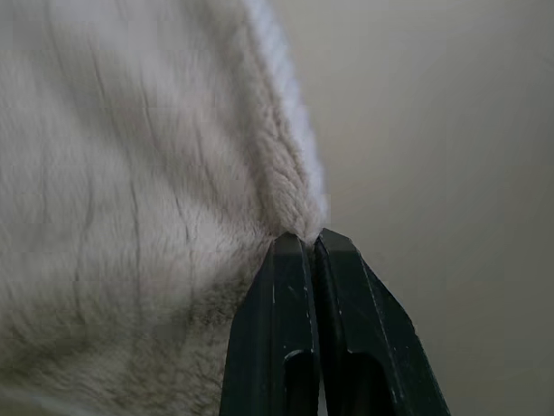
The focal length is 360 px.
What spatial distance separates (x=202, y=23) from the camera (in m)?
0.102

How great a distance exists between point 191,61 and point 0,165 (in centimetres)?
5.9

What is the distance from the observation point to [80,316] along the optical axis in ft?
0.265

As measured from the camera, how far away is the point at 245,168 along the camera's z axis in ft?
0.310

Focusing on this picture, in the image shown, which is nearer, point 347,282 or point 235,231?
point 347,282

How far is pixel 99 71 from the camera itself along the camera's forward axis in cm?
10.2

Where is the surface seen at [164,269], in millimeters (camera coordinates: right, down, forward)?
(-28, 15, 87)

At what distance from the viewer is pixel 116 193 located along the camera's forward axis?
0.094 metres

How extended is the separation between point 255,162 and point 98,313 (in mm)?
52

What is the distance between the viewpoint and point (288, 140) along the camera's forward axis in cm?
9.0

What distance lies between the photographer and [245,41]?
9.6 centimetres

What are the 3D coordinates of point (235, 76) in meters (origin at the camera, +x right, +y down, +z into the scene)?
(-0.011, -0.036, 0.097)

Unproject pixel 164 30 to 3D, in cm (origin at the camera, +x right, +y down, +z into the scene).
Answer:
(-3.3, -5.3, 10.5)

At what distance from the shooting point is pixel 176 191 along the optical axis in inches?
3.75

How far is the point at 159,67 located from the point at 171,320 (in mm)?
70

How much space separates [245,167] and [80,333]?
5.6 centimetres

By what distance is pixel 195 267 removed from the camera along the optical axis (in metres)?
0.089

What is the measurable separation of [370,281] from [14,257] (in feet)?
0.273

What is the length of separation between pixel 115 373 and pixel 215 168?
5.5cm
